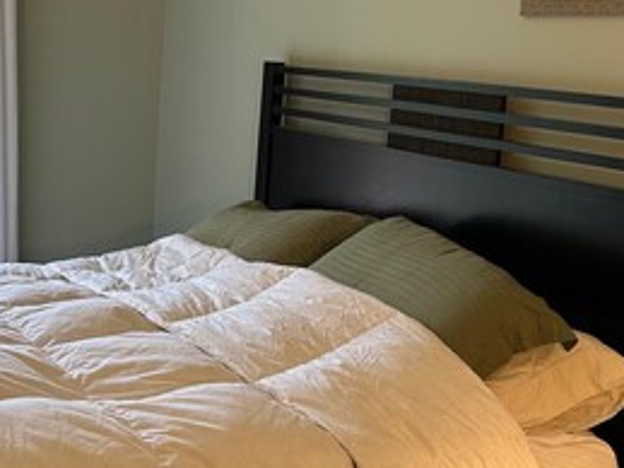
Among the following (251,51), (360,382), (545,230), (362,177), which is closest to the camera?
(360,382)

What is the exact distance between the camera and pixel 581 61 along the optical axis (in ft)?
8.26

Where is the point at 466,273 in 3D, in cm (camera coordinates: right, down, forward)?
(30, 8, 232)

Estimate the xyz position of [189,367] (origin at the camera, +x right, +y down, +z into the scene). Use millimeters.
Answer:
(-239, 260, 2157)

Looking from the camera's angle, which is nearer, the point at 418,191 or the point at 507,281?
the point at 507,281

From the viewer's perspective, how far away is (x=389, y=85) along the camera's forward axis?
2997mm

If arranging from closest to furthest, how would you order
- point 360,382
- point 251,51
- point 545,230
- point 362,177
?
1. point 360,382
2. point 545,230
3. point 362,177
4. point 251,51

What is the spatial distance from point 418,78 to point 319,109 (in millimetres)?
489

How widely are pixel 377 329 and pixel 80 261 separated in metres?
1.06

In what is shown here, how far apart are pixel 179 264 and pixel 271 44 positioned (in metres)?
0.95

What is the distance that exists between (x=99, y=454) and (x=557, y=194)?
46.3 inches

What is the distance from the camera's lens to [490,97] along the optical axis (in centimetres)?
268

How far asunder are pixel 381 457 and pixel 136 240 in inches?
93.5

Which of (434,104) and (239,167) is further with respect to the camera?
(239,167)

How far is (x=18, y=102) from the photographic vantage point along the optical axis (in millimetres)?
3749

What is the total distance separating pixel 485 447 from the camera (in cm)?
201

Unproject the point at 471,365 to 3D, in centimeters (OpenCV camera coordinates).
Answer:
(29, 24, 216)

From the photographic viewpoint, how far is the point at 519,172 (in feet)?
8.42

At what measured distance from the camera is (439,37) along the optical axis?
2.88m

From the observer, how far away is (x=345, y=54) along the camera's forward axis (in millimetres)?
3197

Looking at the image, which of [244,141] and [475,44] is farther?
[244,141]

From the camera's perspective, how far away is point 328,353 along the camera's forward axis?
2208mm

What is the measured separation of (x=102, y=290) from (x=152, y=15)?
1663mm
